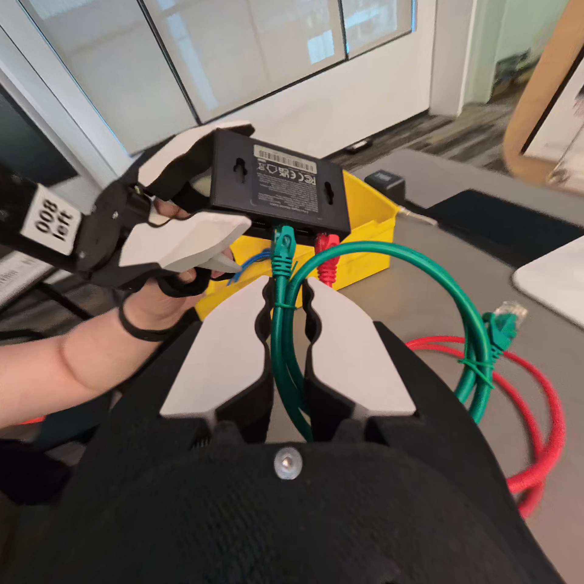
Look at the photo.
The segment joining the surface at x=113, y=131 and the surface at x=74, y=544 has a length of 294.8 centimeters.
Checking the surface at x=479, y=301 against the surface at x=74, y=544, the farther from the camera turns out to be the surface at x=479, y=301.
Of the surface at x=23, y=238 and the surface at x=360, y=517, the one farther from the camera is the surface at x=23, y=238.
